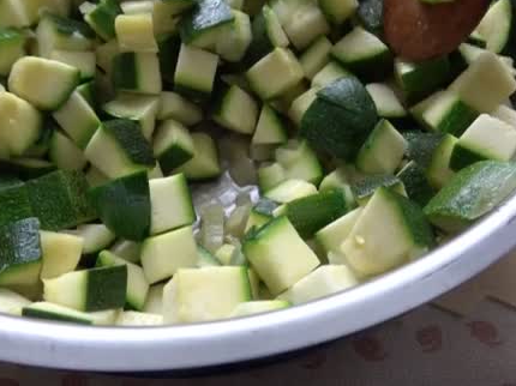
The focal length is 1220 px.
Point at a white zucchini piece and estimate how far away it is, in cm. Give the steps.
Location: (385, 234)
Edges: (349, 265), (418, 206)
Size in the image = sqrt((418 - 349)^2 + (265 - 206)^2) = 91 px
Actual size: about 2.8 cm
Distance from the camera = focal length * actual size / size in the image = 1220 * 2.8 / 91 = 37.5 cm
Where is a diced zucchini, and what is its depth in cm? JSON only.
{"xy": [474, 193], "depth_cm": 38.0}
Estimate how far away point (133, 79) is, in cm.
44.1
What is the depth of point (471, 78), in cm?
42.4
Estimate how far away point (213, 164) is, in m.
0.452
